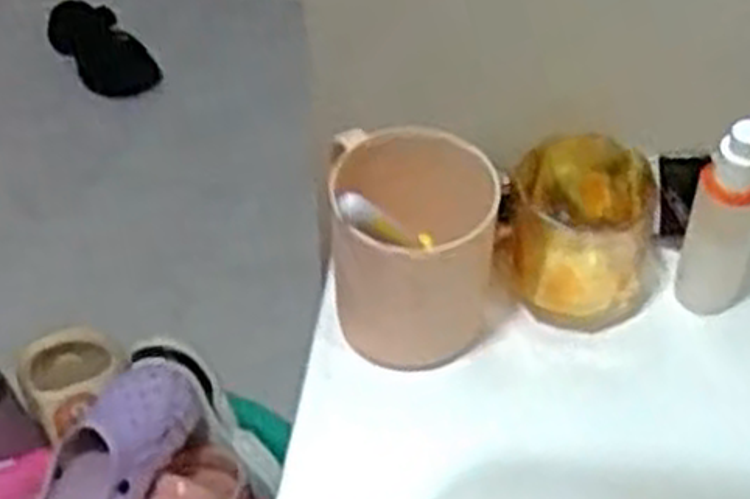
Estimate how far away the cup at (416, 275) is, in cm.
66.9
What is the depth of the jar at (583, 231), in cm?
70.1
